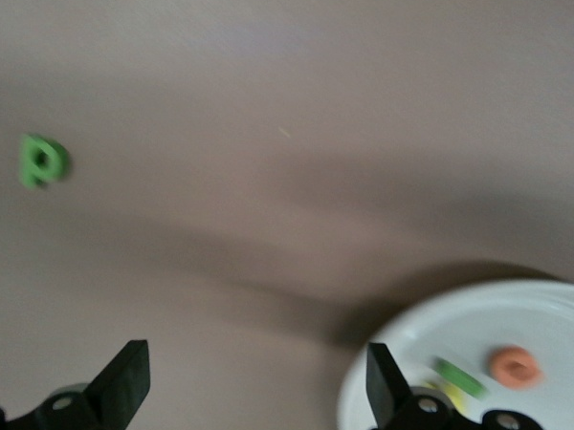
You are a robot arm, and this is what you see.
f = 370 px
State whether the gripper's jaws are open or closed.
Open

Tell me the distance between the camera and pixel (271, 359). I need it in inches. Leave out the unit.
10.0

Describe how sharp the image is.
Soft and slightly blurry

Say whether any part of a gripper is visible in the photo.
Yes, dark gripper fingers are visible at the bottom edge.

